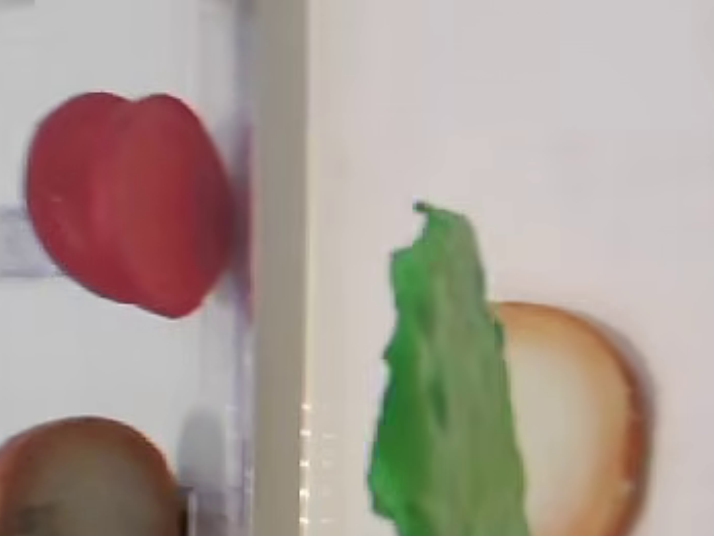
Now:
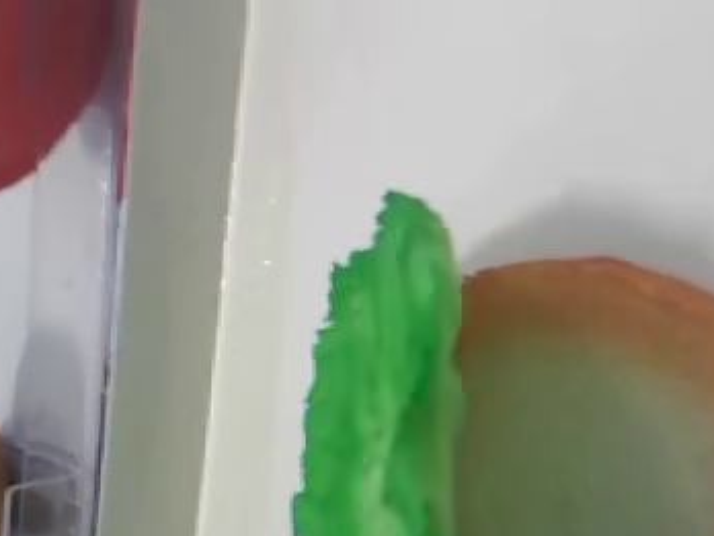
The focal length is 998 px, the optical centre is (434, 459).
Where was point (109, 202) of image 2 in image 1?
[235, 328]
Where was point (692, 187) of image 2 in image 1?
[548, 261]
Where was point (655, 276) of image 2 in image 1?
[534, 303]
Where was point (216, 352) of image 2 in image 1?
[306, 401]
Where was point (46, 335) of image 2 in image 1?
[198, 416]
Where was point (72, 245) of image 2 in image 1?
[213, 359]
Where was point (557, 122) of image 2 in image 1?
[478, 241]
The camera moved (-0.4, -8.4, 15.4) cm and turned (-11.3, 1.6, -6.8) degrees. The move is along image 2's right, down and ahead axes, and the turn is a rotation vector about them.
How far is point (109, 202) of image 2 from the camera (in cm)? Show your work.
Same point in image 1: (235, 328)
Lens distortion: small
Corrected for the turn = (235, 328) rotated by (11.3, -1.6, 6.8) degrees = (225, 92)
Shift in x = 225 − 109 = 116 px
Pixels from centre = 225 − 434 = -209 px
Depth = (focal length × move right − pixels from centre × move ahead) ÷ shift = (998 × (-0.4) − (-209) × 15.4) ÷ 116 = (-399.2 − (-3218.6)) ÷ 116 = 2819.4 ÷ 116 = 24.3 cm
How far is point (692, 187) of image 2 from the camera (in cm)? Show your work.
Same point in image 1: (548, 261)
Lens distortion: small
Corrected for the turn = (548, 261) rotated by (11.3, -1.6, 6.8) degrees = (562, 61)
Shift in x = 562 − 692 = -130 px
Pixels from centre = 562 − 434 = 128 px
Depth = (focal length × move right − pixels from centre × move ahead) ÷ shift = (998 × (-0.4) − 128 × 15.4) ÷ (-130) = (-399.2 − 1971.2) ÷ (-130) = -2370.4 ÷ (-130) = 18.2 cm
